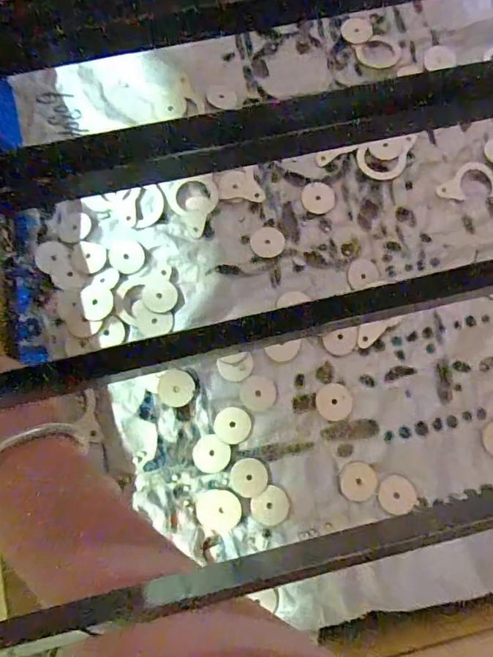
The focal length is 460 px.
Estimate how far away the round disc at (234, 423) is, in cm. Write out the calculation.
Opposite edges: (213, 426), (252, 426)
Actual size ≈ 3.4 cm
Size in pixels = 252 - 213 = 39 px
Depth = focal length × actual size / size in pixels = 460 × 3.4 / 39 = 40.1 cm
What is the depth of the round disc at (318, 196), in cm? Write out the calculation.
Opposite edges: (301, 198), (335, 198)
Actual size ≈ 3.3 cm
Size in pixels = 335 - 301 = 34 px
Depth = focal length × actual size / size in pixels = 460 × 3.3 / 34 = 44.6 cm
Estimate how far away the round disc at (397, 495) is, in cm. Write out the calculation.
Opposite edges: (377, 494), (417, 494)
Actual size ≈ 3.4 cm
Size in pixels = 417 - 377 = 40 px
Depth = focal length × actual size / size in pixels = 460 × 3.4 / 40 = 39.1 cm
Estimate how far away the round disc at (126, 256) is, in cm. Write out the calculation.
Opposite edges: (108, 257), (145, 257)
Actual size ≈ 3.5 cm
Size in pixels = 145 - 108 = 37 px
Depth = focal length × actual size / size in pixels = 460 × 3.5 / 37 = 43.5 cm
